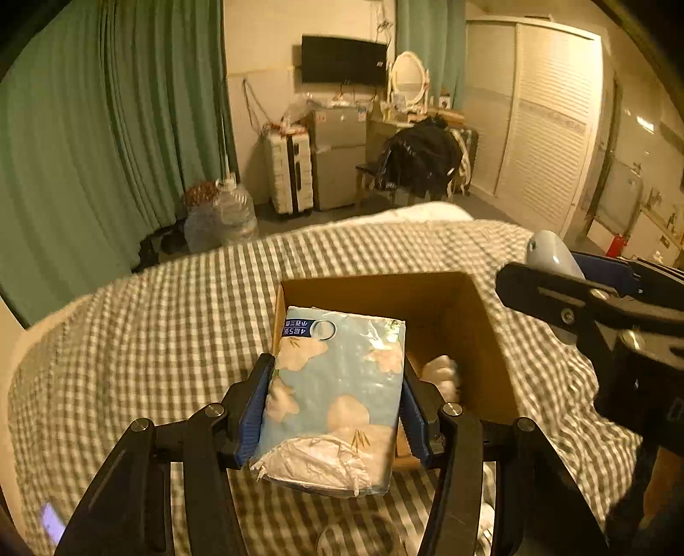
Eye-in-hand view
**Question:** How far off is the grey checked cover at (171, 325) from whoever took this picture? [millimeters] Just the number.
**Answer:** 339

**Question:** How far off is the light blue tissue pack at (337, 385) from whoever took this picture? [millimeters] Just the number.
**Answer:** 89

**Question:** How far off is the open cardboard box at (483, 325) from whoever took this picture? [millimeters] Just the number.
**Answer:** 248

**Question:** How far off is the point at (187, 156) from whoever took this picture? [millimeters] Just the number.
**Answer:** 1658

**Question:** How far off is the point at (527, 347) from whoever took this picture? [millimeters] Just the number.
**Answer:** 326

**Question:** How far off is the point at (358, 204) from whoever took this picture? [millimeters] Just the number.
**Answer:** 1761

